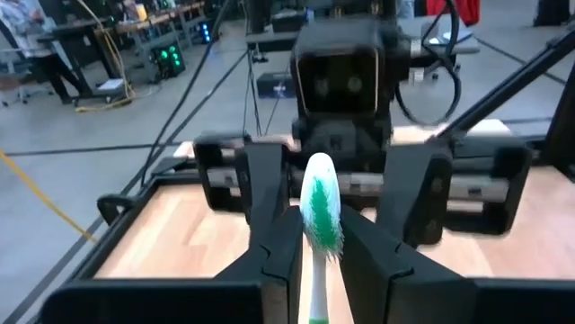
i need the depth for the surface at x=242, y=112
I need it in meters.
=> around 2.88 m
So how far away from us is the surface at x=29, y=173 in this picture (meters)?
=> around 2.51 m
Report the depth difference of the surface at x=536, y=90 with respect to the white-and-green toothbrush at x=321, y=211. I need it in meters.
=> around 2.44 m
Looking at this photo, what's the depth of the surface at x=332, y=152 (meters)?
=> around 0.17 m
Taking depth into account, what's the distance between the white-and-green toothbrush at x=321, y=211 and the surface at x=378, y=245 (meters)?
=> around 0.02 m
Has the surface at x=469, y=35 got more than 1.9 m of space between it and the camera?
=> no
